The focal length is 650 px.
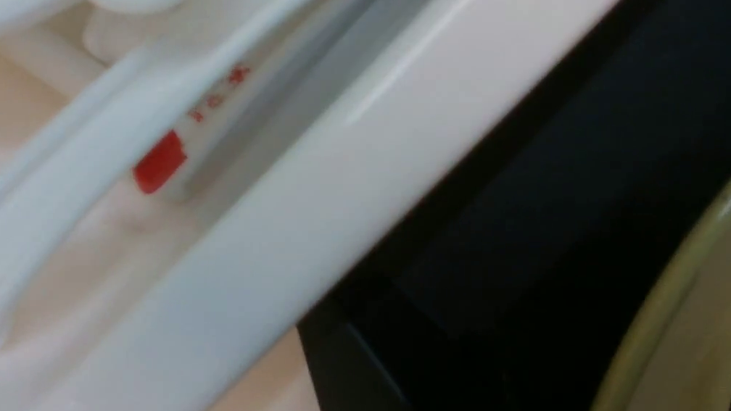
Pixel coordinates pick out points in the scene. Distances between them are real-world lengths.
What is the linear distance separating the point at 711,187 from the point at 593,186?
2.8 cm

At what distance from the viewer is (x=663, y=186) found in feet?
0.513

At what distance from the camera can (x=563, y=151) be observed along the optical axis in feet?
0.515

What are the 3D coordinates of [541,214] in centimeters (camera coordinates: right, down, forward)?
(4.3, 0.2, 15.8)

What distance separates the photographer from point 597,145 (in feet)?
0.513

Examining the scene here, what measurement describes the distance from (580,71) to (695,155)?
3.4 centimetres

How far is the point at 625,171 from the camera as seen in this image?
0.514 ft

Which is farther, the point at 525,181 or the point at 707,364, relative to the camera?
the point at 525,181

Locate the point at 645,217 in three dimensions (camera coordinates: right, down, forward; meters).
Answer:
(0.068, 0.003, 0.157)

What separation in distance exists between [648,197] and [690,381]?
57mm

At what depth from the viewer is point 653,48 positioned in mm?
154

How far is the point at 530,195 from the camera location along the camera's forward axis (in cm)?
15.8

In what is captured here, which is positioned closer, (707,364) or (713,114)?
(707,364)

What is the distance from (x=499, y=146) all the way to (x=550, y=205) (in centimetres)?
1.9

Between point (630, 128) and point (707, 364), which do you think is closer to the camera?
point (707, 364)

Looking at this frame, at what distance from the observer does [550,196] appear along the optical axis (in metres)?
0.158

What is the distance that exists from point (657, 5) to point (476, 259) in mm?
73

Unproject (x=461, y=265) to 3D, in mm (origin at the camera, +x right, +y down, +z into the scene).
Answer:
(24, 15, 159)

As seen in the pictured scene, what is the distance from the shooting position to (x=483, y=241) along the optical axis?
0.159 m

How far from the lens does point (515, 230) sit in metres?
0.158

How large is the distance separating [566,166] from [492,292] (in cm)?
3.5
